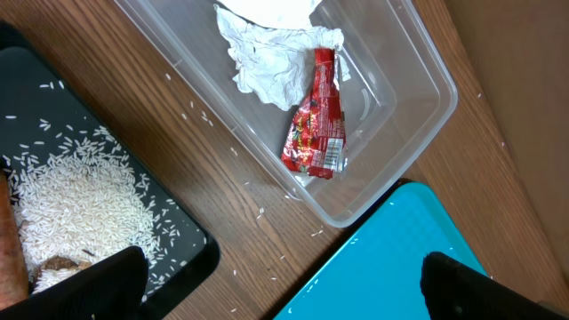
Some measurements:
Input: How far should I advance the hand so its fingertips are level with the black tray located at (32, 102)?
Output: The black tray located at (32, 102): 0.170 meters.
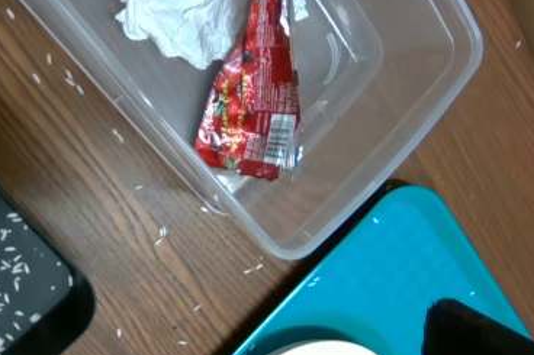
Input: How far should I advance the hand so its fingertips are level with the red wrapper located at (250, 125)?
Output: The red wrapper located at (250, 125): 0.219 meters.
